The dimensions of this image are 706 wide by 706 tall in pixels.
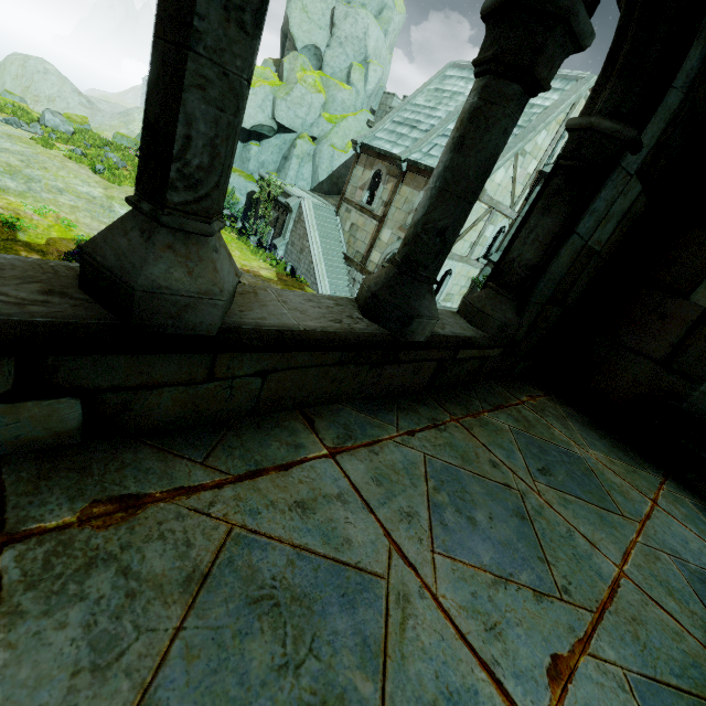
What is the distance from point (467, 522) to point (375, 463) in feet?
1.26

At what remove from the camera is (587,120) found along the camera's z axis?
1.75 metres

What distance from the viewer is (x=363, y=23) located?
934 inches

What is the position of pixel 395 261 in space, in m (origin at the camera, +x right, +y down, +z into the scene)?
(0.19, -0.40, 1.54)

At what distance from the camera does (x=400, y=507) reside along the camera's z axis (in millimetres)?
1208

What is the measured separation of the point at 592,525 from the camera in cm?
156

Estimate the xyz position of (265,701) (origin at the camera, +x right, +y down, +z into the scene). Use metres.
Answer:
(-0.17, 0.66, 0.67)

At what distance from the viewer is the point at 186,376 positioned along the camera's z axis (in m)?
1.04

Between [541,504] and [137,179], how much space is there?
1848mm

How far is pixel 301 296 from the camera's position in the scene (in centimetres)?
148

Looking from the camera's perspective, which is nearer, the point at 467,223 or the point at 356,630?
the point at 356,630

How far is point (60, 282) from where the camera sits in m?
0.89

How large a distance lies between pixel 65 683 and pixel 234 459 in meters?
0.57

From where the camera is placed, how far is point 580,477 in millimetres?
1892

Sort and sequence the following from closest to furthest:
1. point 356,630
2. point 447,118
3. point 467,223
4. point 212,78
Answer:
1. point 212,78
2. point 356,630
3. point 467,223
4. point 447,118

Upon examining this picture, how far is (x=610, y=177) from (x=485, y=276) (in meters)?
18.3

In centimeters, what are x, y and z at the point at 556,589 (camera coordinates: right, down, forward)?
(67, 78, 117)

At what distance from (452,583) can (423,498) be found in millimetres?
294

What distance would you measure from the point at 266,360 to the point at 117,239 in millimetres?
527

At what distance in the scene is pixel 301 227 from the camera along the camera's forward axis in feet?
65.3

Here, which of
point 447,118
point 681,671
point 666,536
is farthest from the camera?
point 447,118

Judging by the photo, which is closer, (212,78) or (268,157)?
(212,78)

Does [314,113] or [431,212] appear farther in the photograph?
[314,113]
